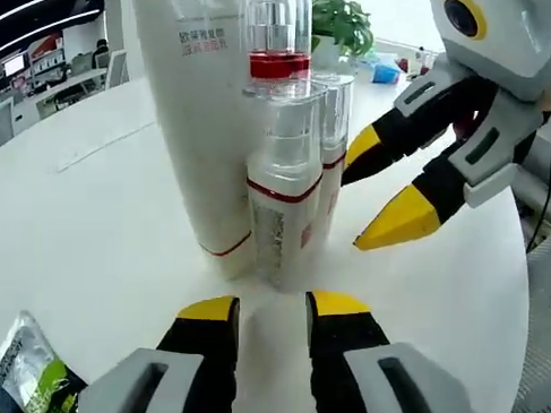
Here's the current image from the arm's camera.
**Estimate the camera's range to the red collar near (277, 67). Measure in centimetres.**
10.2 centimeters.

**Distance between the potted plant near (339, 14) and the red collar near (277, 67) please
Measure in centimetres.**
80.5 centimeters.

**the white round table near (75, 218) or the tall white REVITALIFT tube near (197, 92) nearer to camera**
The tall white REVITALIFT tube.

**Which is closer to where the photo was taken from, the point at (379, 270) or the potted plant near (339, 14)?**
The point at (379, 270).

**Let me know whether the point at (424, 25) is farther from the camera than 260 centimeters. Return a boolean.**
False

